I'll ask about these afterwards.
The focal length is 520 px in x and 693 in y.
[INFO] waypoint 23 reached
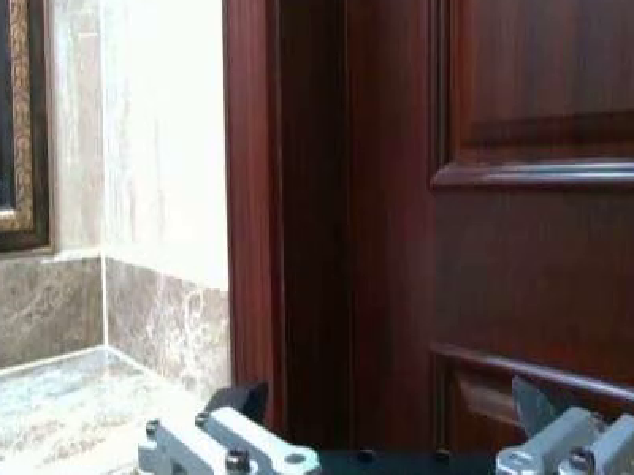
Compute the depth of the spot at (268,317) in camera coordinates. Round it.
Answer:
53 cm
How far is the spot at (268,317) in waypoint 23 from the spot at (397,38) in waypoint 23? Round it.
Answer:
26 cm
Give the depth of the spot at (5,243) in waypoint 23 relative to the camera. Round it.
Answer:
79 cm
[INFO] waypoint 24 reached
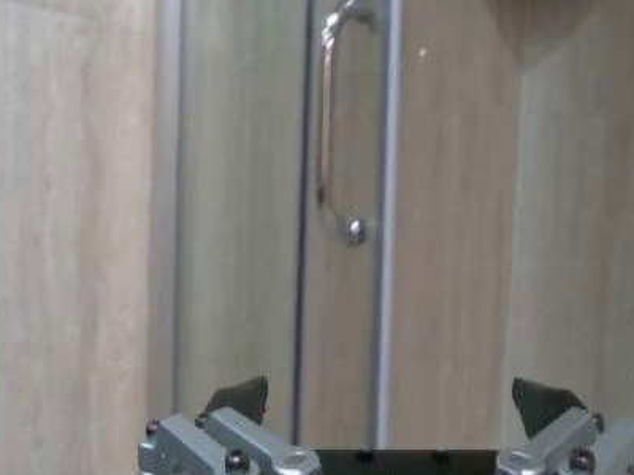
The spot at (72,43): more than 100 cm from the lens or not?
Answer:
no
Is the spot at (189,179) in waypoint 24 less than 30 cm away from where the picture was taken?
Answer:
no
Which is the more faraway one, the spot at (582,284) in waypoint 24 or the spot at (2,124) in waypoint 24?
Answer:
the spot at (582,284) in waypoint 24
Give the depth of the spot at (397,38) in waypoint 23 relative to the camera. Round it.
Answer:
54 cm
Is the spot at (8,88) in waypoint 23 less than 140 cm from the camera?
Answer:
yes
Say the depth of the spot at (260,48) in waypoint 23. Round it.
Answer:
52 cm
